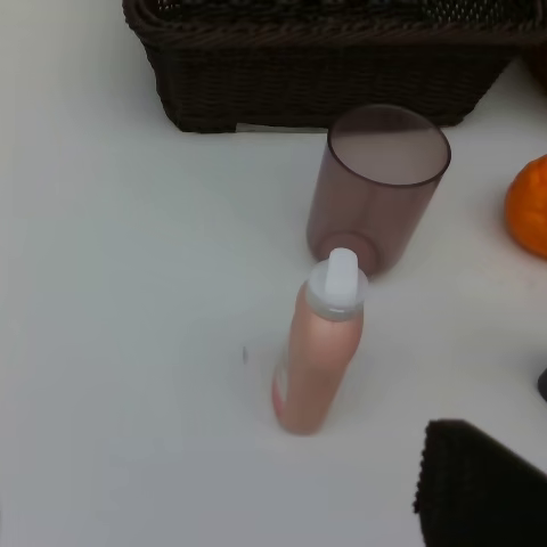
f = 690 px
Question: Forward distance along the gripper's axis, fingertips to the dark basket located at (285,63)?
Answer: 38.9 centimetres

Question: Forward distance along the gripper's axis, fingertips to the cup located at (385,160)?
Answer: 29.8 centimetres

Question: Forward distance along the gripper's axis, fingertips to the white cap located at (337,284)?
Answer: 19.1 centimetres

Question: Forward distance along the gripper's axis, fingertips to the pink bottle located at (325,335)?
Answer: 18.9 centimetres

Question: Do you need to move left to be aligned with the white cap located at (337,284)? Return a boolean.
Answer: false

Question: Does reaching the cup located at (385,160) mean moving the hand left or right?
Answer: right

